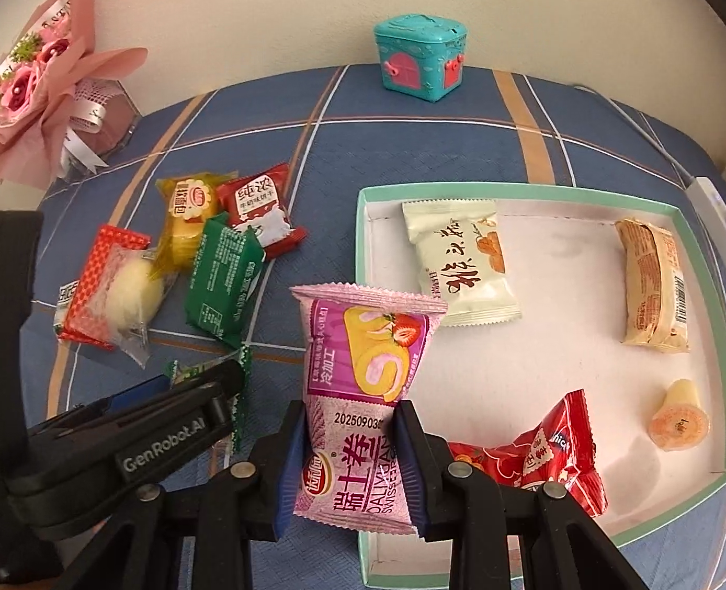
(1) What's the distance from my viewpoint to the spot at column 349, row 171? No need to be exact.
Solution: 25 cm from the camera.
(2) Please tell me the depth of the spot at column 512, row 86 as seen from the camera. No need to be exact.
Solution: Around 30 cm.
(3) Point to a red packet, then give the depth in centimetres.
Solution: column 535, row 453, 12 cm
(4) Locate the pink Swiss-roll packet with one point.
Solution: column 366, row 375
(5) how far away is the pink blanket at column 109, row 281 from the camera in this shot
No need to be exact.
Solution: No pink blanket in view, so I can't say.
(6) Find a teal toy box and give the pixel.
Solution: column 420, row 56
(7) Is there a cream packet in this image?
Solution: yes
